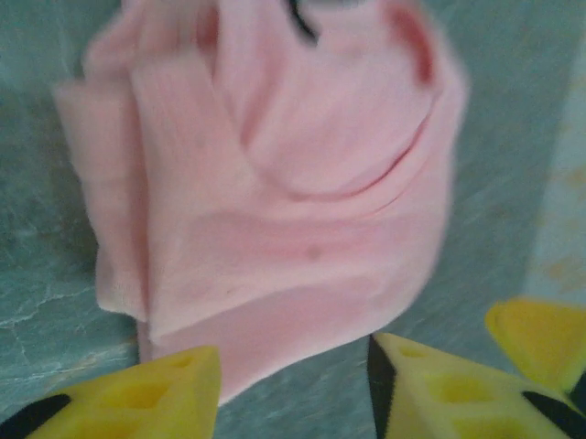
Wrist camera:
- Depth reading at the point at 465,272? Roughly is fine.
- 0.37 m.
- I need to know if the point at 154,382 is closer than 0.03 m to the camera. (yes/no)
- No.
- The point at 81,277 is less than 0.23 m from camera, true? (yes/no)
- Yes.
